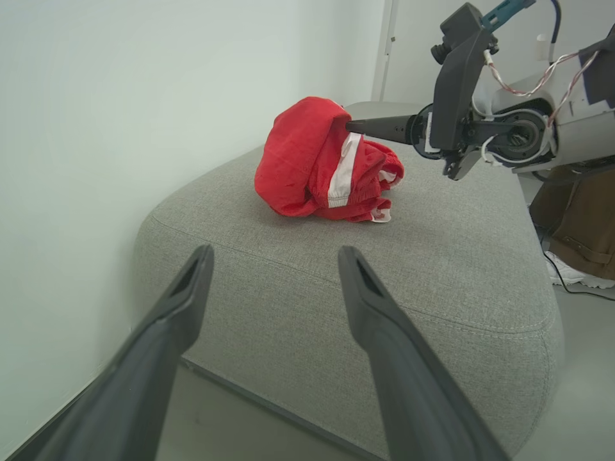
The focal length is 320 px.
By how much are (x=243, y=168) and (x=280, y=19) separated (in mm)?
419

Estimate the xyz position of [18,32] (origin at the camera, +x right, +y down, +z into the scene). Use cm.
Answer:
(-28.3, -19.5, 26.1)

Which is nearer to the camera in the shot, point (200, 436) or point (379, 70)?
point (200, 436)

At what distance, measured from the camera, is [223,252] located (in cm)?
37.6

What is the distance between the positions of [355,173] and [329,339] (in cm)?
18.2

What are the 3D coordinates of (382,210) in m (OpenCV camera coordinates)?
(0.090, -0.024, 0.388)

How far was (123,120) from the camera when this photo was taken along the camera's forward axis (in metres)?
0.40

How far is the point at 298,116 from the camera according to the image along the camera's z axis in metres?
0.34

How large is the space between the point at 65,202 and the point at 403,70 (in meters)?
1.26

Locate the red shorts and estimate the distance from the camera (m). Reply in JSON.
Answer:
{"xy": [312, 167], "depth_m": 0.347}

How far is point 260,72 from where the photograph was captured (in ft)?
2.24

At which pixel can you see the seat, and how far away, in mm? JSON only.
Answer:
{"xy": [441, 269], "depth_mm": 340}

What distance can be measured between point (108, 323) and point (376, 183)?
471 millimetres

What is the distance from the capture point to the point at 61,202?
355mm

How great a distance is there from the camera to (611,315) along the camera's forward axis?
2.763 feet

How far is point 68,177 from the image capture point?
1.165 feet

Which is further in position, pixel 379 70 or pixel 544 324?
pixel 379 70

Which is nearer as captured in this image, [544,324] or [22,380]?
[544,324]

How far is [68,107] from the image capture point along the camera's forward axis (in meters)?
0.33
